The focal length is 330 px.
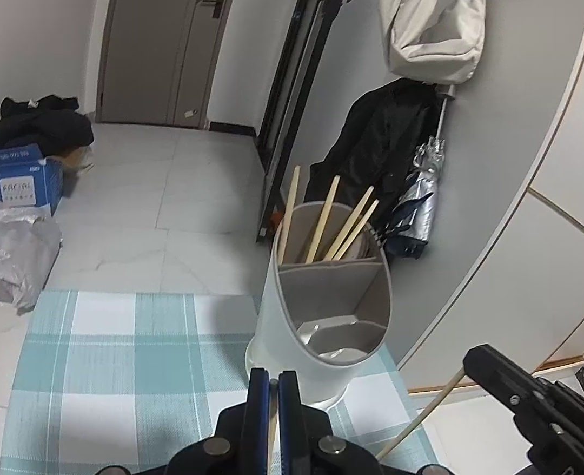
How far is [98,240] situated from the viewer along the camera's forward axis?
105.5 centimetres

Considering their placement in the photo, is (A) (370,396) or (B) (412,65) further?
(B) (412,65)

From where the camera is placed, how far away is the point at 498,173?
0.45 metres

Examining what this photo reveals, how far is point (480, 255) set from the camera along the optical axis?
0.47 meters

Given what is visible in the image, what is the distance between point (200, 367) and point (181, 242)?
919 mm

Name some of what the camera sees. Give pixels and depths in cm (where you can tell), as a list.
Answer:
- pale bag [432,28]
- teal checked tablecloth [98,362]: 27.6 cm
- blue carton [21,182]: 94.1 cm
- black coat [378,142]: 54.8 cm
- chopstick [271,434]
- white utensil holder [314,325]

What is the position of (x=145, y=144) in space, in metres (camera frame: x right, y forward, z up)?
(-0.898, 1.914, 0.619)

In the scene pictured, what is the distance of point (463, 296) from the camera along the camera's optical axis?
523 millimetres

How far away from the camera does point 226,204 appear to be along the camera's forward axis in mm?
1493

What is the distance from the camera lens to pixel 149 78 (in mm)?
2098

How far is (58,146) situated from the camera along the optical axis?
976 millimetres

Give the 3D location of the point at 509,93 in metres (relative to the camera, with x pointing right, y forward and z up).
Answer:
(0.348, 0.419, 0.250)

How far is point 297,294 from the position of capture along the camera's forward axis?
27.1 centimetres

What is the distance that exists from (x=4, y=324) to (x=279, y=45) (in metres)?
2.28

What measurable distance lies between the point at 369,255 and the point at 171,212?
118.2cm

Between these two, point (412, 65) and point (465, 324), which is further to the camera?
point (465, 324)

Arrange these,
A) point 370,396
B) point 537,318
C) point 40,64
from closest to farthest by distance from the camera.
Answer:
point 370,396 < point 537,318 < point 40,64

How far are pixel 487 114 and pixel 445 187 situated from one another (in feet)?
0.53
